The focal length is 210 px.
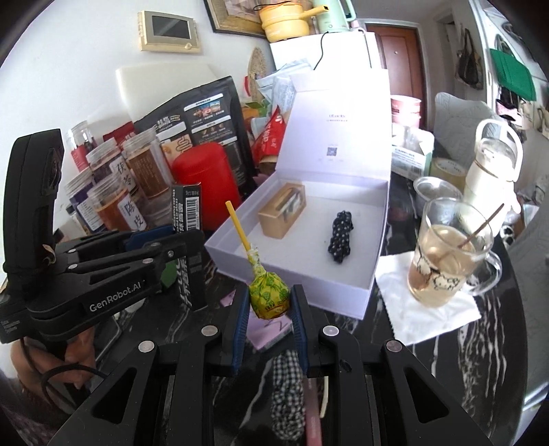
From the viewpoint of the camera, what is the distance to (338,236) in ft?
0.94

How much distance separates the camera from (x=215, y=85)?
352 millimetres

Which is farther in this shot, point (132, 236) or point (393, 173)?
point (393, 173)

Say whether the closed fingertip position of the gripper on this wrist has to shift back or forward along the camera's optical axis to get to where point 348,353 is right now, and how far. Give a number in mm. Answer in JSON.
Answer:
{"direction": "back", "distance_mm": 68}

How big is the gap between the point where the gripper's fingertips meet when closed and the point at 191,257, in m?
0.08

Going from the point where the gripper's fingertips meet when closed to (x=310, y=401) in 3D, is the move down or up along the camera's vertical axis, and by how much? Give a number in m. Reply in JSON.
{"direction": "down", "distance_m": 0.121}

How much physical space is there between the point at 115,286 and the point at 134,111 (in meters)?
0.48

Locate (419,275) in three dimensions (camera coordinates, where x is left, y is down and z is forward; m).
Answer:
(-0.164, 0.045, 0.186)

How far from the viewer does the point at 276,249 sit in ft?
1.08

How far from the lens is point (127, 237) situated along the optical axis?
0.15 metres

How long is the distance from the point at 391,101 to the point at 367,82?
8.8 cm

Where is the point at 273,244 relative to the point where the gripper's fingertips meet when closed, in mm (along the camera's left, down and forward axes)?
(-5, -20, 208)

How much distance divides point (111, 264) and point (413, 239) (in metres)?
0.37

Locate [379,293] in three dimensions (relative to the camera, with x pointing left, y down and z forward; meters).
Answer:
(-0.137, 0.074, 0.232)

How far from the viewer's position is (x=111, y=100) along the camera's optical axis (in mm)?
306

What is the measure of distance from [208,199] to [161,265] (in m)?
0.26

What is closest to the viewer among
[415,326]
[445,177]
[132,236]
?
[132,236]

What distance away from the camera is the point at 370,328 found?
20.3cm

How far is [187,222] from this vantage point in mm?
167

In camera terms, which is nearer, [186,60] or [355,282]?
[355,282]

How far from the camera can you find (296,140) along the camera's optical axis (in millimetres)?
401

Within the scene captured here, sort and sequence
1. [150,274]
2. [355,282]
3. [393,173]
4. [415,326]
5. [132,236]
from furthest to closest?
[393,173]
[355,282]
[415,326]
[132,236]
[150,274]

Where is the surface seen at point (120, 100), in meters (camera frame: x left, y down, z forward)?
(0.348, -0.313, 0.325)

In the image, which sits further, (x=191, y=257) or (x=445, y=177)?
(x=445, y=177)

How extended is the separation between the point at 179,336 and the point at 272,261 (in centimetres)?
17.4

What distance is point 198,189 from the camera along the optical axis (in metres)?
0.17

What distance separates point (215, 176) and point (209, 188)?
23mm
